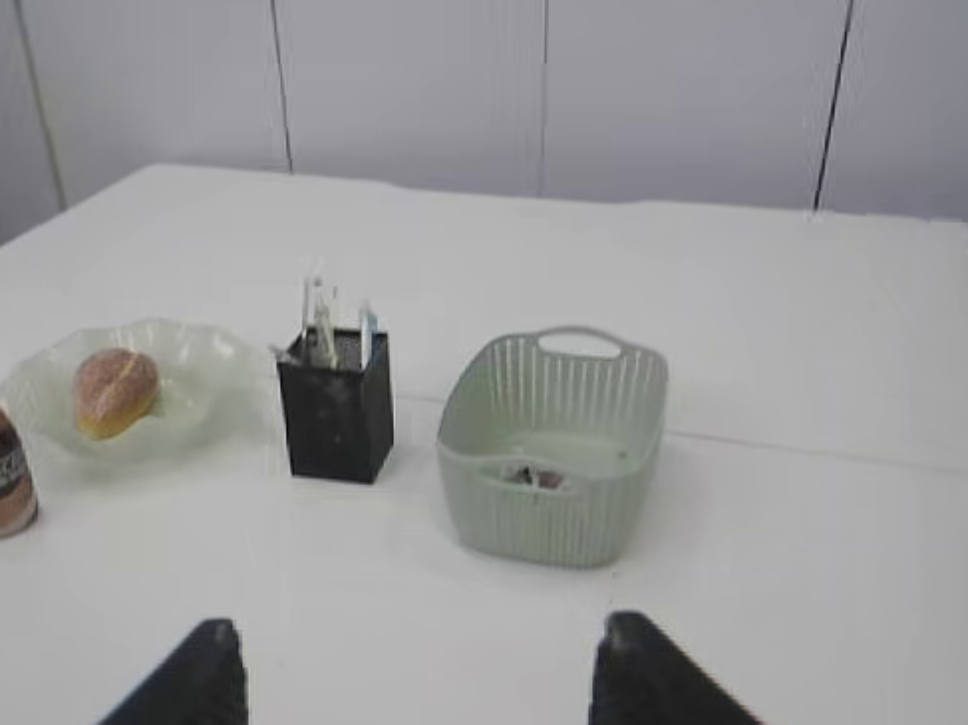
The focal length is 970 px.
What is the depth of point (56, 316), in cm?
109.7
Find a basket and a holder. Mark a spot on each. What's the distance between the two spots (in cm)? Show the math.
Basket: pixel (547, 432), depth ≈ 84.6 cm
Holder: pixel (338, 408), depth ≈ 76.2 cm
Offset across the image ≈ 17.5 cm
Depth offset = 84.6 - 76.2 = 8.4 cm
Total distance = √(offset across the image² + depth offset²) = √(17.5² + 8.4²) = 19.4 cm
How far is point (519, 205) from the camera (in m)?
1.36
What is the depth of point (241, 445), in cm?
85.4
